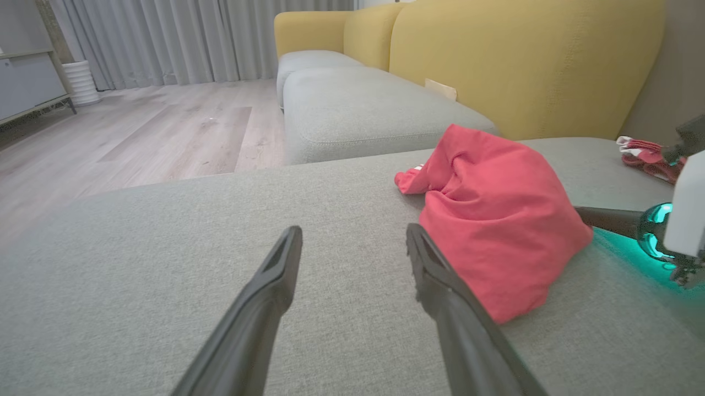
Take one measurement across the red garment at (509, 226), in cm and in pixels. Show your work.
True span ≈ 14.4 cm
Edges: (442, 137), (551, 283)
Span in the image = sqrt((551 - 442)^2 + (283 - 137)^2) = 182 px
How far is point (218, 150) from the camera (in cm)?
146.2
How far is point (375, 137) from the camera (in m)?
0.644
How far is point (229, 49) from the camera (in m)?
3.153
